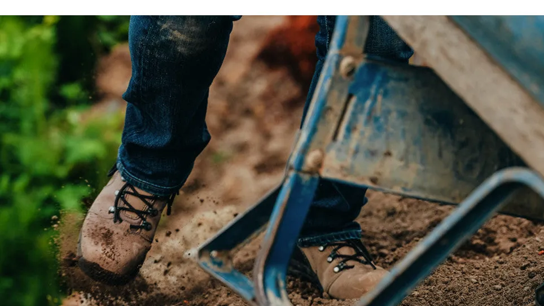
1. i need the depth for the surface at column 12, row 144
Round it.
2.7 m or so.
2. i need the depth for the surface at column 183, row 35
Round it.
1.8 m or so.
3. i need the depth for the jeans cuff seen at column 145, row 183
Round it.
2.0 m or so.
4. i need the depth for the brown leather work boot seen at column 118, row 232
Round it.
2.0 m or so.
